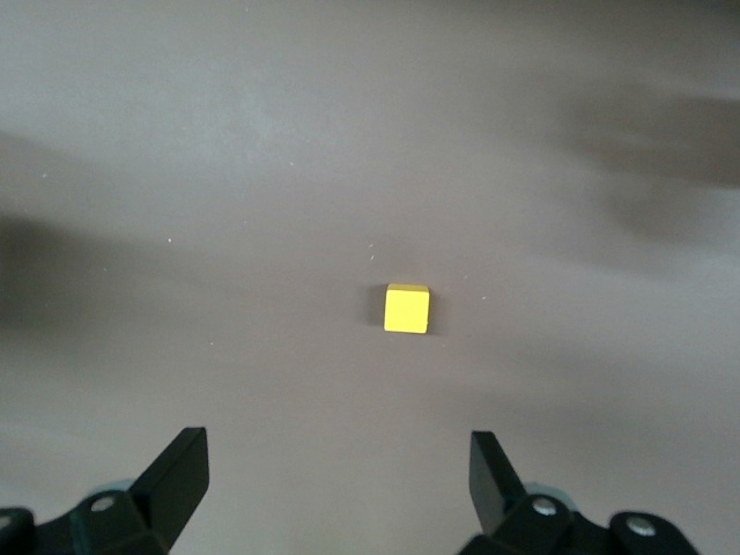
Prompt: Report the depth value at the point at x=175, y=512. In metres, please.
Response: 0.127 m from the camera.

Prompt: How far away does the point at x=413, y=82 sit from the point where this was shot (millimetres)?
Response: 529 mm from the camera.

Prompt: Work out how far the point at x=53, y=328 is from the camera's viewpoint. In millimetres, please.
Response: That's 620 mm.

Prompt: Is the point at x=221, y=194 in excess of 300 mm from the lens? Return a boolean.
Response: true

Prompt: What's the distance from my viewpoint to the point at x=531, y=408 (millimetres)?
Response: The point at x=531, y=408 sits about 577 mm away.

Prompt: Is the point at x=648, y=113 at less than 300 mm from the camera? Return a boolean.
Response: false

